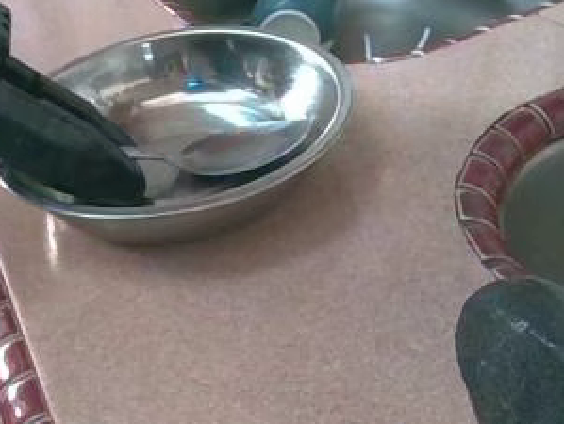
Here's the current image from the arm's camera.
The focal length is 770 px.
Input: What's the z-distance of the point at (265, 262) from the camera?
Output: About 0.262 metres
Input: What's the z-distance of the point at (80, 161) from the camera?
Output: About 0.273 metres
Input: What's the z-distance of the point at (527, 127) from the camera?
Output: About 0.315 metres
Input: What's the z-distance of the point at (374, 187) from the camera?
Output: About 0.290 metres
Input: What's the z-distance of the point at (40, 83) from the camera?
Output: About 0.274 metres
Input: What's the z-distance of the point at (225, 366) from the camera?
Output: About 0.226 metres
